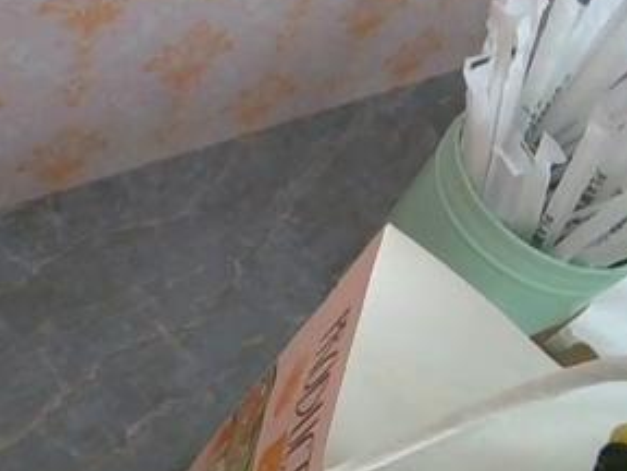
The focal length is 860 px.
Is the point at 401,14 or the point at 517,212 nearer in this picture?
the point at 517,212

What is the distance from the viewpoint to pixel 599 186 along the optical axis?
1.336ft

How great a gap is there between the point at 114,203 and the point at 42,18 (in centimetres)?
16.4

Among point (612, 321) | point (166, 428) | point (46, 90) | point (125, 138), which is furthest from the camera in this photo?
point (612, 321)

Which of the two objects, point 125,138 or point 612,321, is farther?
point 612,321

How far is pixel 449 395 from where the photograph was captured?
0.811ft

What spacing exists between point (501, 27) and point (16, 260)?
28.9 centimetres

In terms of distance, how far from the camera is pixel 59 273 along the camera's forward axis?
1.592 ft

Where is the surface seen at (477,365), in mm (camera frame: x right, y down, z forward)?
(41, 33, 236)

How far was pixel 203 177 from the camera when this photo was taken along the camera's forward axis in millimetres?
561

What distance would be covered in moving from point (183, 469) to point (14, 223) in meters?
0.17

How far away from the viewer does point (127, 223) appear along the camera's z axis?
1.705 ft

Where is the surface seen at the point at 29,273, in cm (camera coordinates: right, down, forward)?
(-16.3, 2.3, 47.8)

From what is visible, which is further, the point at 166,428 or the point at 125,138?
the point at 125,138

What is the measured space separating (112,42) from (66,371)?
0.584 feet

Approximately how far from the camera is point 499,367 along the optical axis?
9.18 inches

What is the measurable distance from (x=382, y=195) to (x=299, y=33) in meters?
0.14

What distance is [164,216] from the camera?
1.749 ft

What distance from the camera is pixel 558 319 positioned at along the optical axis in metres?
0.46

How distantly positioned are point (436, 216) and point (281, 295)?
0.13 m

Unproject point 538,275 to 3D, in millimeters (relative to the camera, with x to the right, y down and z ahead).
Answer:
(101, 17, 418)

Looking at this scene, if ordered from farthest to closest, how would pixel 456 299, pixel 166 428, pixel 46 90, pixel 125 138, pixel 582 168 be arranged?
pixel 125 138 > pixel 166 428 > pixel 46 90 > pixel 582 168 > pixel 456 299

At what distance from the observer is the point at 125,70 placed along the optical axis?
453 millimetres
